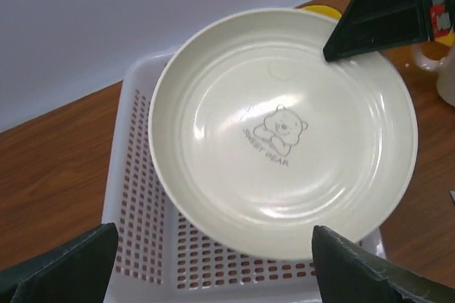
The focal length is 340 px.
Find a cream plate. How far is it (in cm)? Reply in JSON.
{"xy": [276, 142], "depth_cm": 26.5}
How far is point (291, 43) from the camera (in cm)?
28.5
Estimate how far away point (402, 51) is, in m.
0.515
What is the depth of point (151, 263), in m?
0.385
